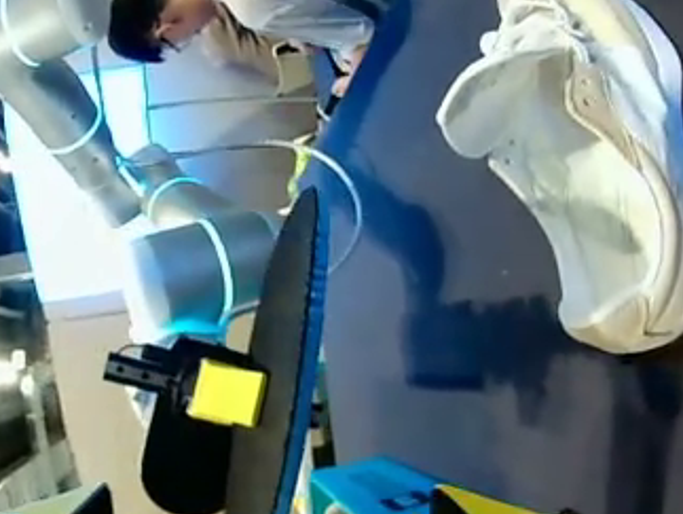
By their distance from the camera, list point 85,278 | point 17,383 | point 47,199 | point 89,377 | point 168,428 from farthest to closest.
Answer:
1. point 17,383
2. point 89,377
3. point 85,278
4. point 47,199
5. point 168,428

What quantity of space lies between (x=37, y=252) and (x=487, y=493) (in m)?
2.045

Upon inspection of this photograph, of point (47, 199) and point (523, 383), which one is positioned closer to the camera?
point (523, 383)

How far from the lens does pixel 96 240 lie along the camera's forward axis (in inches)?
72.42

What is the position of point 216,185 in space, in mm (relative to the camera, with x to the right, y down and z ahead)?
(-626, -379, 2216)

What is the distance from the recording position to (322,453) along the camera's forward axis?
1.811m

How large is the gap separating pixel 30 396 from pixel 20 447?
0.803 meters

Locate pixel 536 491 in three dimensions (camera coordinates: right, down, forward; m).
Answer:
(0.198, 0.215, 0.362)

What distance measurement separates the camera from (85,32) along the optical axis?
0.380 m

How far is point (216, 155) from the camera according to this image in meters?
2.216

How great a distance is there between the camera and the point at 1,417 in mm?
4374

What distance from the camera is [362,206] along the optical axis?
76.1 cm

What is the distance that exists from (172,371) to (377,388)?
1.828 ft

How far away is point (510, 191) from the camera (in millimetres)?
402

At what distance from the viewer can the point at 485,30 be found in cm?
39.5

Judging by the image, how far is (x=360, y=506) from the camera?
0.486 metres

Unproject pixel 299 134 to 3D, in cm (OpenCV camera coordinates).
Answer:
(-20.6, -64.7, 228.8)

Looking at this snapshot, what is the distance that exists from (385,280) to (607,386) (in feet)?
1.405

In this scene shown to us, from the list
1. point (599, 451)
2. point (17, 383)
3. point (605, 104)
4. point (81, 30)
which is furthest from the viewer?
point (17, 383)

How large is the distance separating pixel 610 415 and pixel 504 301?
6.41 inches

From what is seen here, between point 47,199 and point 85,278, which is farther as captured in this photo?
point 85,278

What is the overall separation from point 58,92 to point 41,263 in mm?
1670

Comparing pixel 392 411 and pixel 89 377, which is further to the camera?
pixel 89 377
